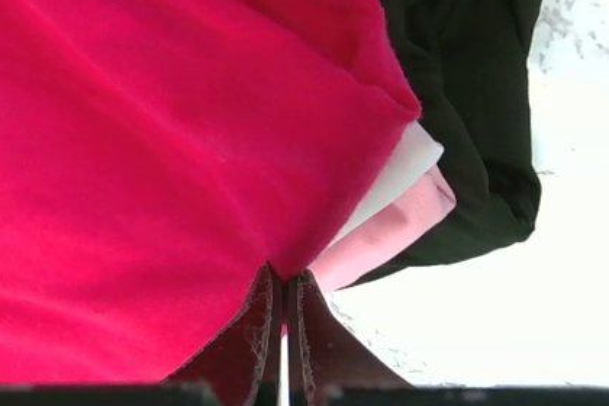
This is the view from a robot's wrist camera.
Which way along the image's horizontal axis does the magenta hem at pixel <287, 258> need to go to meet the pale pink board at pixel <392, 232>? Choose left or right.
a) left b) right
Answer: b
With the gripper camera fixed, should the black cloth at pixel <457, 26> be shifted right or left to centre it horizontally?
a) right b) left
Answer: b
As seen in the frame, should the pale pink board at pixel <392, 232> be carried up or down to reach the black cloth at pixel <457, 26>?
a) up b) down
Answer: a
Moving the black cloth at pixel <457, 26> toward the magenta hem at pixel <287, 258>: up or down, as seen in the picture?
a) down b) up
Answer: a
